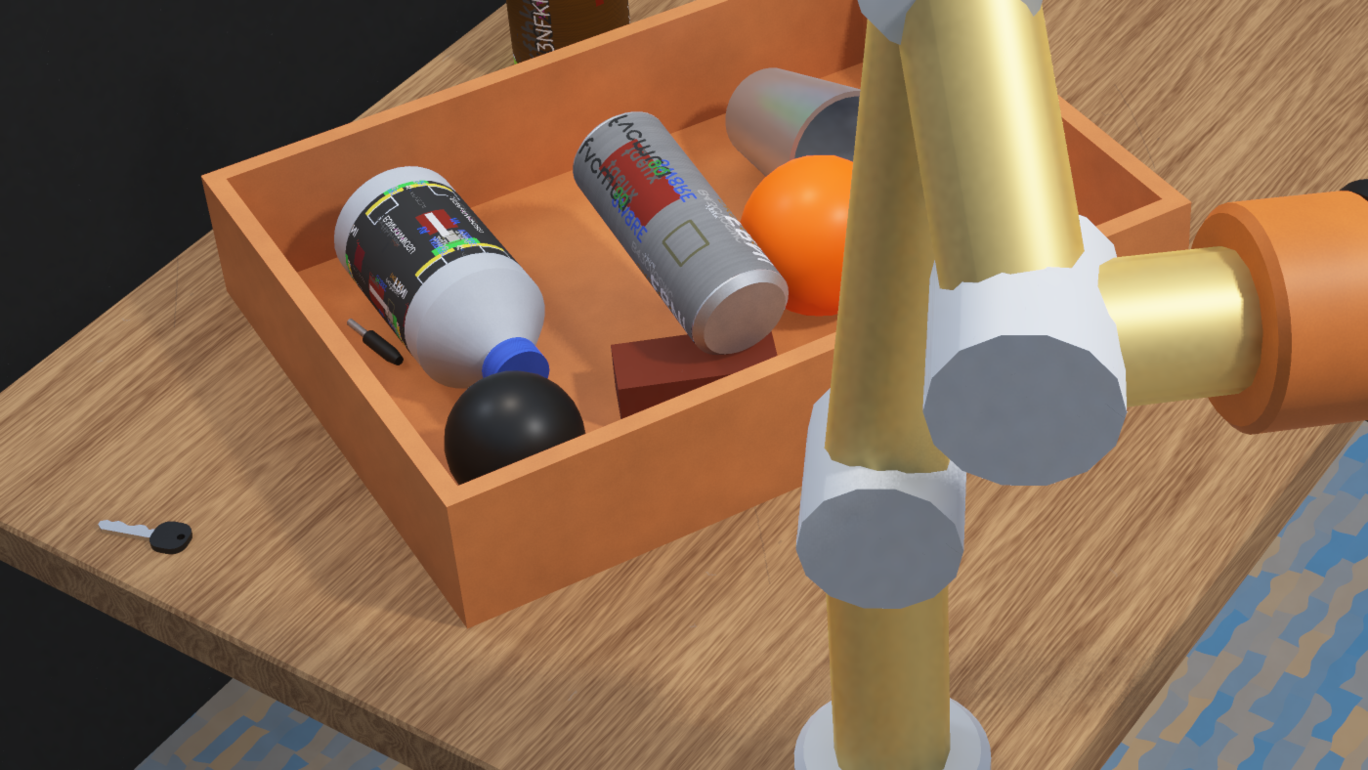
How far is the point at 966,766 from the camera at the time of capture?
44.40 inches

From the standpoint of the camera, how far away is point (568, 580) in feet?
4.182

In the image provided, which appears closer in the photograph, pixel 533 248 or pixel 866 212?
pixel 866 212

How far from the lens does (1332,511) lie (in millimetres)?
2340

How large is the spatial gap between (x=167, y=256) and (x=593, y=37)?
643 millimetres

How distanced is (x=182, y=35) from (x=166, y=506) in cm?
71.2

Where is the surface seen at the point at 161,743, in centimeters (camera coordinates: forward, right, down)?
(222.8, -42.0, 28.8)

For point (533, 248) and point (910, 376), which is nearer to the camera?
point (910, 376)

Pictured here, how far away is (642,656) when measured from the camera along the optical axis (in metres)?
1.238

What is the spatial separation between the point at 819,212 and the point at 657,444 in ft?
0.559

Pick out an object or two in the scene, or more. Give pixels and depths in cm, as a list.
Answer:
- ball (507, 423): 127.0 cm
- plug (377, 343): 140.7 cm

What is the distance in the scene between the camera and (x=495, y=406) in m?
1.274

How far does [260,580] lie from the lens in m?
1.294

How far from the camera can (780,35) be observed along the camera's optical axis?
154.6 cm

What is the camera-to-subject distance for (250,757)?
2210mm

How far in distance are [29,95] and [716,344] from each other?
28.51 inches

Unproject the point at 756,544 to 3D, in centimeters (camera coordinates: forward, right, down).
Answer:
(128.9, 3.4, 7.4)

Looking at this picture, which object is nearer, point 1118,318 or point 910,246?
point 1118,318
